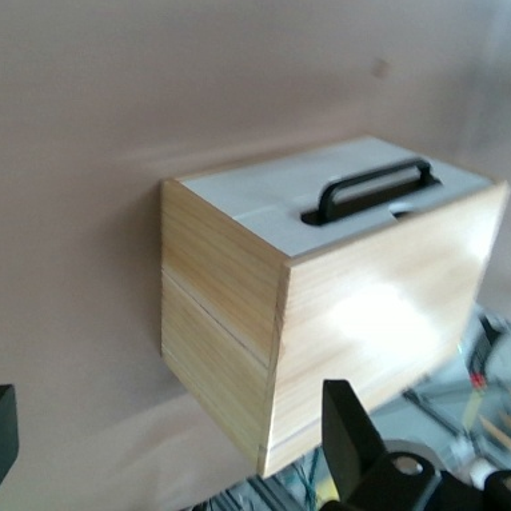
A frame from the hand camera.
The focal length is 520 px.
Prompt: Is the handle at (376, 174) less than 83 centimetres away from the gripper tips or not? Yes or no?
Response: yes

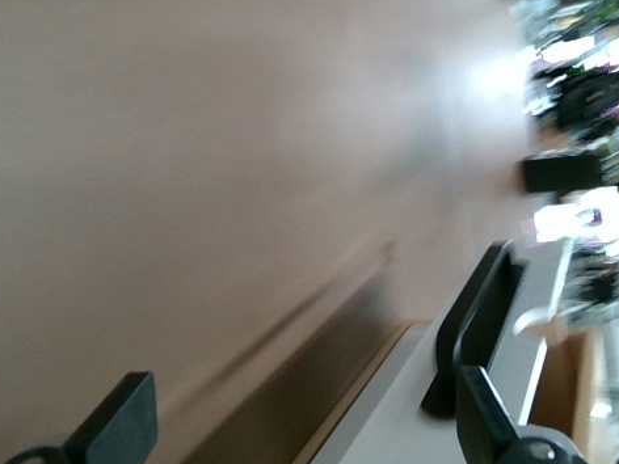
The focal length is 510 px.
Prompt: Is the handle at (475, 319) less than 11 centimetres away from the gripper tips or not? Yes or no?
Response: no

